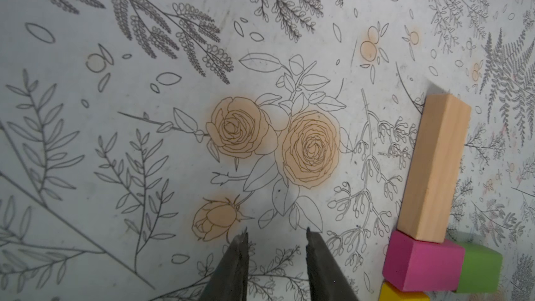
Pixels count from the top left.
1. I'd like to know the width of the tan block at (x=446, y=114). (Unit: millimeters) Roughly is fine. Return JSON.
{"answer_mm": 31}
2. From where this photo was taken, how far away is the tan block at (x=446, y=114), in millimeters? Roughly is fine. Return JSON.
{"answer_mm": 133}
3. From this vantage point, how far off is the green block at (x=479, y=277), in millimeters? Roughly is fine. Return JSON.
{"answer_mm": 161}
